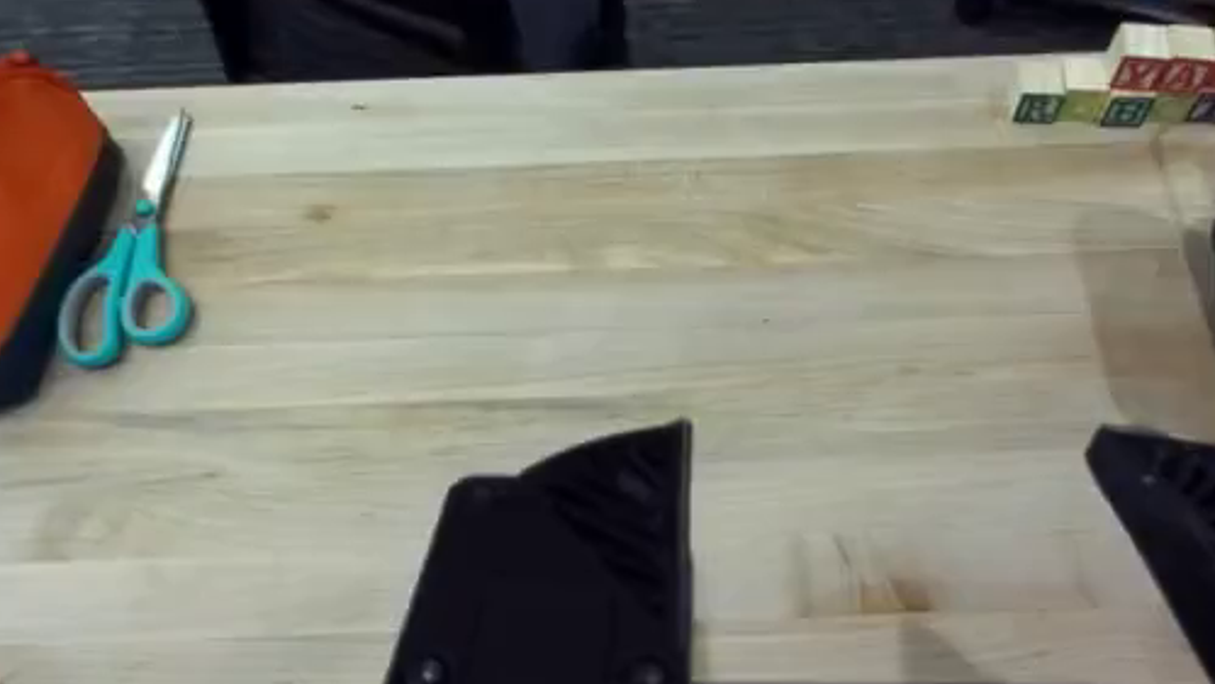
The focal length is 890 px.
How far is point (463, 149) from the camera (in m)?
0.634
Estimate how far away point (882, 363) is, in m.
0.547
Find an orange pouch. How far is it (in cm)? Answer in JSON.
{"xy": [23, 157], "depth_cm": 56.5}
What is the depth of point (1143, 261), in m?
0.577
